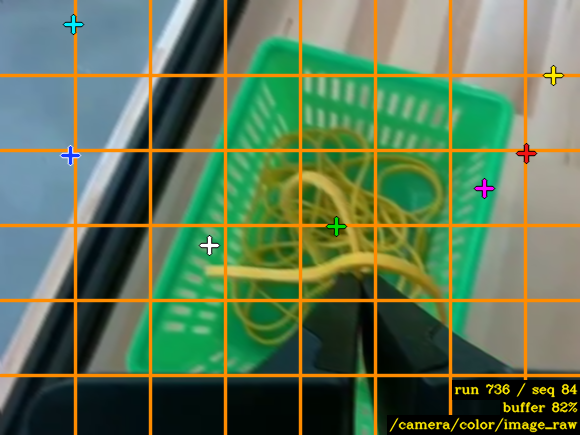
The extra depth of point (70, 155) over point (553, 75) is 1046 millimeters.
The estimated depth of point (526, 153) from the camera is 211 millimeters.
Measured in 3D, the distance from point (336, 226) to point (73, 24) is 1554 millimeters.
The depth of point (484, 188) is 153 millimeters.
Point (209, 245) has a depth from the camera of 180 millimeters.
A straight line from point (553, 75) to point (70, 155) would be 1324 millimeters long.
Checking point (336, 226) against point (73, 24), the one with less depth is point (336, 226).
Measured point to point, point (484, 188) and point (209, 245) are 117 millimeters apart.
